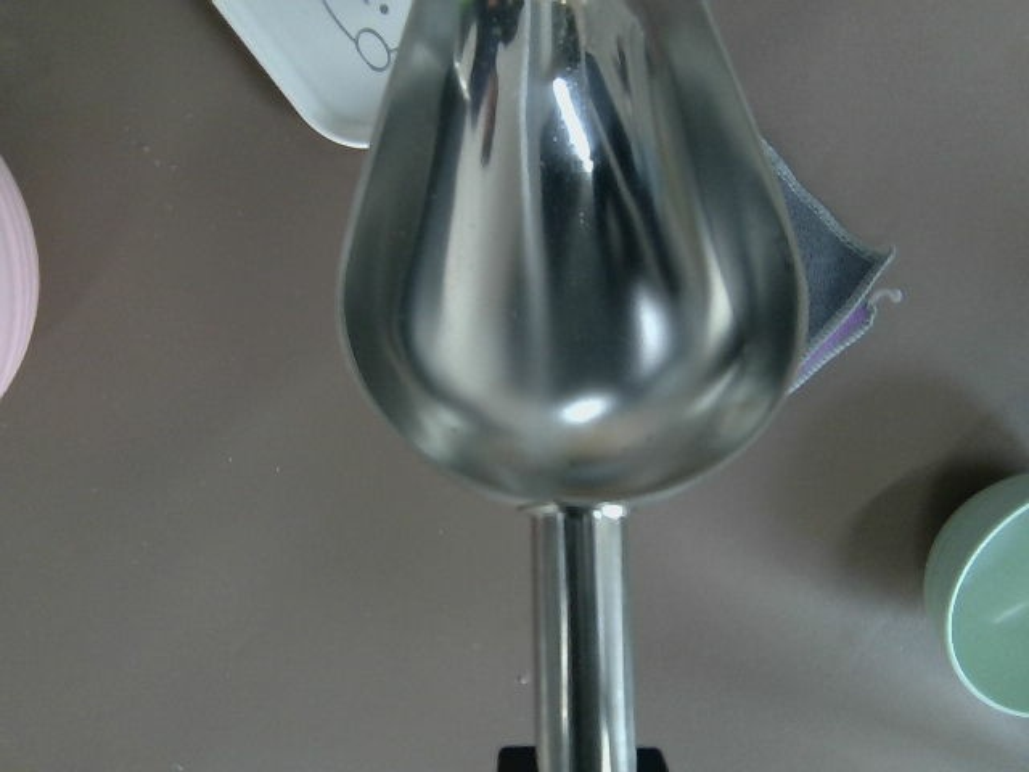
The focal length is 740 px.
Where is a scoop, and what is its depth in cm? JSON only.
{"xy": [573, 296], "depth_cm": 10.7}
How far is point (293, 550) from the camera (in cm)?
38.4
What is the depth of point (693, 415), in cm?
11.5
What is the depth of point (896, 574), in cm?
41.7
